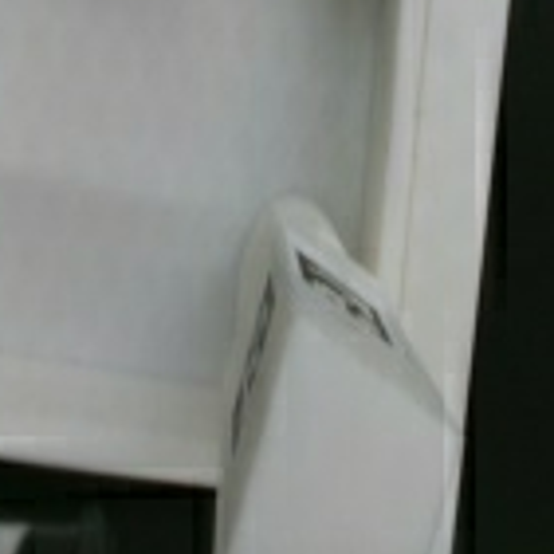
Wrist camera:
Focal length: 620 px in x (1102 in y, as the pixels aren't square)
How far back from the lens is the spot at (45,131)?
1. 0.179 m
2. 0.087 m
1.
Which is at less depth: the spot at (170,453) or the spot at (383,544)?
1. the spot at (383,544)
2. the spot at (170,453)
1.
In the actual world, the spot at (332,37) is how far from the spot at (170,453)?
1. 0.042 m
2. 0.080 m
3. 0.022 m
2.
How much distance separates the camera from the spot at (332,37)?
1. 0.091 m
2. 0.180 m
2.
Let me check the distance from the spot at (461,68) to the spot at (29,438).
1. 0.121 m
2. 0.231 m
1.
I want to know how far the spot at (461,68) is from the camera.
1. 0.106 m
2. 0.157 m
2.
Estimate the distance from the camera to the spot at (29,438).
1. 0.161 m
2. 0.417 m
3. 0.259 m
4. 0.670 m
1.
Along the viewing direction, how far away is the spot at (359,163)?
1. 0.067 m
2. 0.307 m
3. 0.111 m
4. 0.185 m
4.
